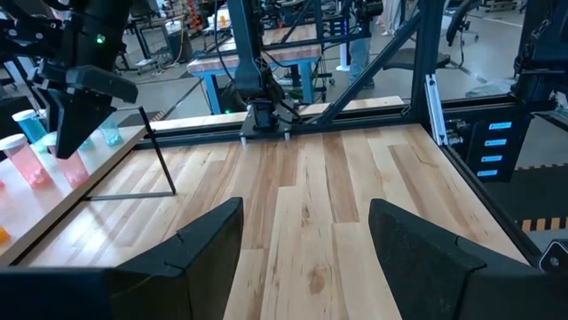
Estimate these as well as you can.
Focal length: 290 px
The gripper needs to line up with the pink bottle at (14, 146); what side-to-side move does that take?
A: left 32 centimeters B: right 32 centimeters
A
What's the approach-axis offset to the pink bottle at (14, 146) from the fingertips?
A: 15 centimeters B: 22 centimeters
B
